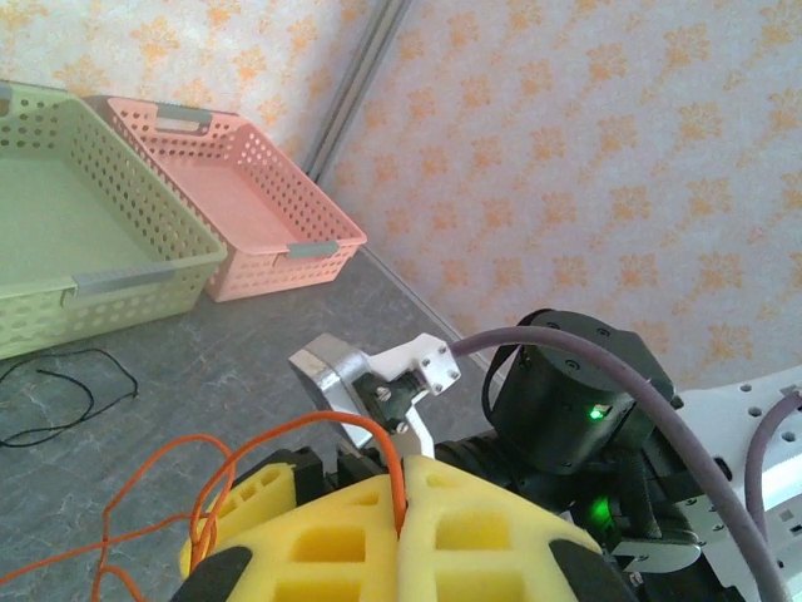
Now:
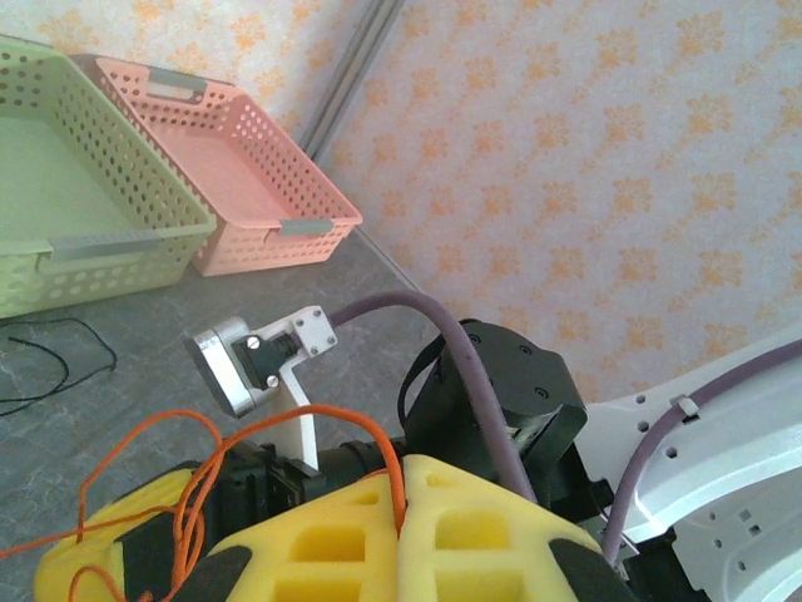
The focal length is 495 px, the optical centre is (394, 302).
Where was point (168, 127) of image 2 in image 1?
[177, 159]
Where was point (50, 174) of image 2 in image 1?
[68, 211]
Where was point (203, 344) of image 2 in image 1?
moved
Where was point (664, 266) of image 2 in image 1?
[665, 271]
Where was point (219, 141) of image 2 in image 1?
[226, 169]
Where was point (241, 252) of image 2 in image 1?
[251, 277]
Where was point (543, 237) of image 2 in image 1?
[544, 247]
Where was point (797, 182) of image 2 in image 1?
[790, 183]
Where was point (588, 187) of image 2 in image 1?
[586, 197]
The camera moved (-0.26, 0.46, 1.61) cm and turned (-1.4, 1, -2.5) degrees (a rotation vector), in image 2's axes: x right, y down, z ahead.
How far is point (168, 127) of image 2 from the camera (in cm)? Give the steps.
In image 1: (177, 159)
Lens distortion: small
Corrected for the turn = (177, 159) rotated by (1.4, -1, 2.5) degrees = (172, 135)
Parallax in y = 135 - 127 = 8 px, too small to triangulate
Depth by eye ~ 66.2 cm
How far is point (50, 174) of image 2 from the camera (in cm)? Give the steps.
In image 1: (68, 211)
Lens distortion: small
Corrected for the turn = (68, 211) rotated by (1.4, -1, 2.5) degrees = (58, 183)
Parallax in y = 183 - 174 = 9 px, too small to triangulate
Depth by eye ~ 49.0 cm
